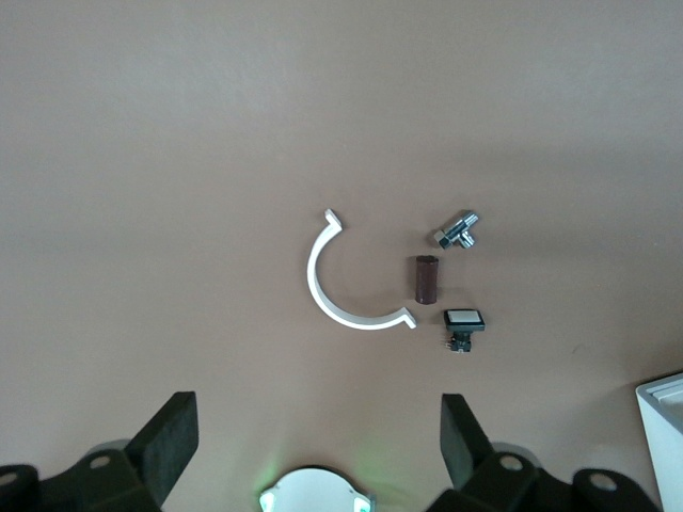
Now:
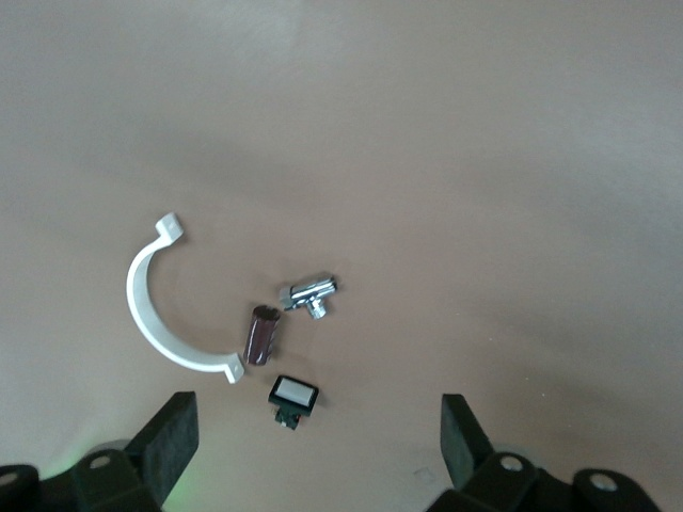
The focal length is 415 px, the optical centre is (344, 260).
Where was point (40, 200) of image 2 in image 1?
[213, 239]
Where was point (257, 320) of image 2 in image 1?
[423, 264]
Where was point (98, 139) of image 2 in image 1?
[256, 170]
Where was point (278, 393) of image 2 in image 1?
[452, 321]
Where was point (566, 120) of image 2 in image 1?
[615, 28]
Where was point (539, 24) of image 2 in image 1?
out of view
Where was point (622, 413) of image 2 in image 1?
out of view
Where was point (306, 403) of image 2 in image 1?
[479, 320]
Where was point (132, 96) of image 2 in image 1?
[279, 126]
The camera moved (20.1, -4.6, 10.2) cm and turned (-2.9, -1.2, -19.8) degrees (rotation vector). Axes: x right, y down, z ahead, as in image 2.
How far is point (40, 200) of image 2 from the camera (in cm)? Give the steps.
In image 1: (213, 239)
Lens distortion: small
Without the rotation = (213, 239) rotated by (2.9, 1.2, 19.8) degrees = (240, 177)
Shift in x = 240 - 40 = 200 px
Pixels from centre = 240 - 344 = -104 px
Depth = (focal length * move right - pixels from centre * move ahead) / shift = (415 * 20.1 - (-104) * 10.2) / 200 = (8341.5 - (-1060.8)) / 200 = 9402.3 / 200 = 47.0 cm
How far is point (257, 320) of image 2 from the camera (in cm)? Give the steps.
In image 1: (423, 264)
Lens distortion: small
Without the rotation = (423, 264) rotated by (2.9, 1.2, 19.8) degrees = (429, 271)
Shift in x = 429 - 257 = 172 px
Pixels from centre = 429 - 344 = 85 px
Depth = (focal length * move right - pixels from centre * move ahead) / shift = (415 * 20.1 - 85 * 10.2) / 172 = (8341.5 - 867) / 172 = 7474.5 / 172 = 43.5 cm
